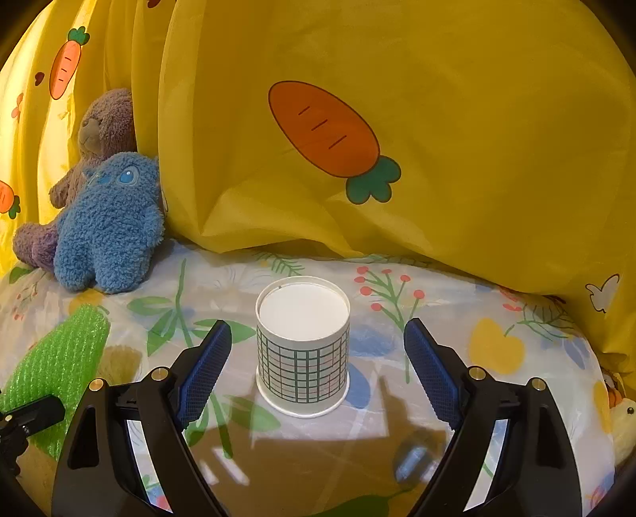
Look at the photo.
So how far away from us is point <326, 160> in this picture, in m? Format: JSON Answer: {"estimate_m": 0.253}
In terms of distance from the camera, does point <141, 119> exceed point <485, 139>? Format: JSON Answer: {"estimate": true}
Which of the two, point <202, 323> or point <128, 183>, is further from the camera? Format: JSON Answer: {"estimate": "point <128, 183>"}
Depth-wise, point <440, 283> or point <314, 251>: which comes first? Format: JSON Answer: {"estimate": "point <440, 283>"}
I need the actual distance from point <440, 283> to point <485, 139>, not the on-screen one. Report lengths in m. Format: JSON Answer: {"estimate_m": 0.149}
Report the point-to-point distance between point <202, 323> and point <314, 251>. Report lengths in m. Format: JSON Answer: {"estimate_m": 0.148}
